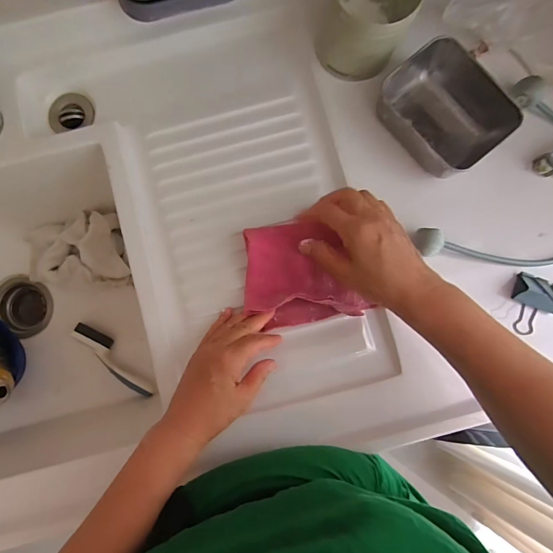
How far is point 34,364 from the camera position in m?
0.58

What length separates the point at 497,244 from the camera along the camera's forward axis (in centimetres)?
50.7

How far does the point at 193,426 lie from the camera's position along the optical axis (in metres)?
0.32

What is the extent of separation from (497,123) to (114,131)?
44.1 centimetres

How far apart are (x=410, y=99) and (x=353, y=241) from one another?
245 mm

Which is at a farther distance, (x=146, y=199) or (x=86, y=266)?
(x=86, y=266)

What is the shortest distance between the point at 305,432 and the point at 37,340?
0.48 metres

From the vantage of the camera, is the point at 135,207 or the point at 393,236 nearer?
the point at 393,236

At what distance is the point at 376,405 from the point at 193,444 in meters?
0.22

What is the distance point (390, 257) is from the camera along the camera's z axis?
1.190ft

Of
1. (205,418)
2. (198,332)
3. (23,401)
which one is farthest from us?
(23,401)

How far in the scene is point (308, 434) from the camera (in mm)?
416

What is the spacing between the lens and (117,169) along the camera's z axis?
0.43m

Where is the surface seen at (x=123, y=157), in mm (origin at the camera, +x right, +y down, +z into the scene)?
(-188, -144, 436)

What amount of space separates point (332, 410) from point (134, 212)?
1.075ft

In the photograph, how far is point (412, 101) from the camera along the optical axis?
503mm

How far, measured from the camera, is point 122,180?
42.6 centimetres

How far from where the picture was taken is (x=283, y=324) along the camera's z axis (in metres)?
0.42

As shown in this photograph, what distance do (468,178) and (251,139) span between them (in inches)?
10.58

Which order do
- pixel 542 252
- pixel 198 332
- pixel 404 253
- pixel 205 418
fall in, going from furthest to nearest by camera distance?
pixel 542 252 → pixel 198 332 → pixel 404 253 → pixel 205 418

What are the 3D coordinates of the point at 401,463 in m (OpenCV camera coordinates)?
(0.527, 0.817, 1.635)

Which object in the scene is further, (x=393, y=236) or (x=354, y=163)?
(x=354, y=163)

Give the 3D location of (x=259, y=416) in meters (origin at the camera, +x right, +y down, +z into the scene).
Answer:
(-0.021, 0.157, 0.402)
